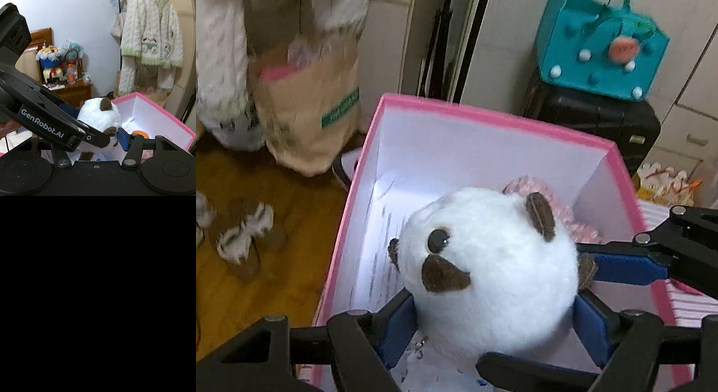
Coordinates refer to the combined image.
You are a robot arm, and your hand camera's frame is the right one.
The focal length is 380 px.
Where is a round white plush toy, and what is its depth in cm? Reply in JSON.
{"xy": [493, 278], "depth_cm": 12.0}
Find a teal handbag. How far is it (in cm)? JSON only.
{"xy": [605, 40], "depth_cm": 76.0}
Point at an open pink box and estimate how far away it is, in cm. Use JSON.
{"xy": [488, 115], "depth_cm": 28.9}
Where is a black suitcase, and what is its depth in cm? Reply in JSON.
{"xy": [595, 120], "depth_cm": 86.6}
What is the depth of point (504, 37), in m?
0.926
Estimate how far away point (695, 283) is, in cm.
13.8
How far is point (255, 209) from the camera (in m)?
0.940
